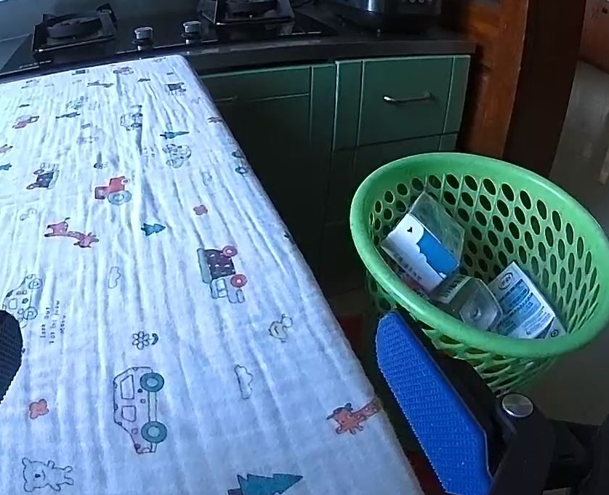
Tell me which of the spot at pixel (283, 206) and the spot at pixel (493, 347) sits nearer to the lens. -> the spot at pixel (493, 347)
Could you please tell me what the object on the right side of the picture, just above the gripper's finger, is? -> It is a green plastic basket with holes in its sides.
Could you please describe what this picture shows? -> A kitchen scene shows a surface covered with a white cloth printed with cartoon designs, next to a basket holding some packaging, with cabinets and a stove behind and part of a gripper in front.
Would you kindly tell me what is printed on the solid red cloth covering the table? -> The cloth is actually white rather than solid red, and it is printed with cartoon vehicles, animals and trees.
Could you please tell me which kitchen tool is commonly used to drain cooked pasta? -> A colander.
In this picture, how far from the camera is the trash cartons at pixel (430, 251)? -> about 38.1 centimeters
